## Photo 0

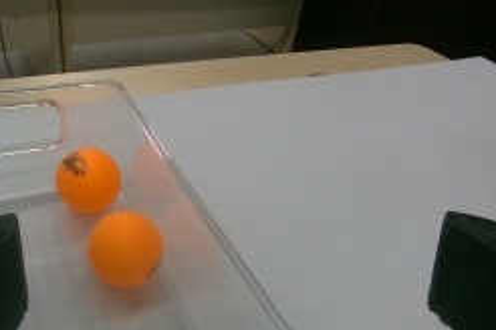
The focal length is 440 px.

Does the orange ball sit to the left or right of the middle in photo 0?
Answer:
Left
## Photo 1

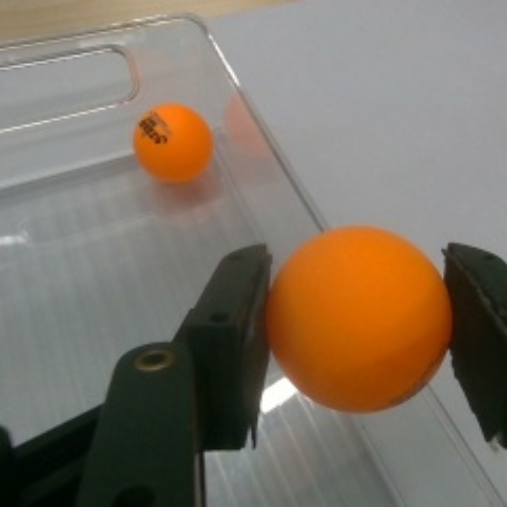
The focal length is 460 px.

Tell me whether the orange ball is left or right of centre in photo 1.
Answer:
Left
